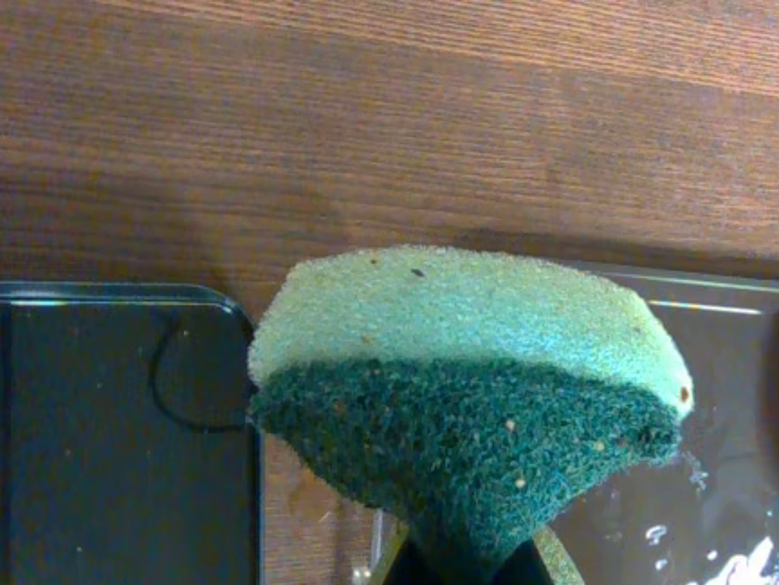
Confirm or deny: the sponge near column 469, row 376 is wider than 3 cm. -> Yes
Where along the depth axis is the sponge near column 469, row 376, counting from the camera? -> 6.8 cm
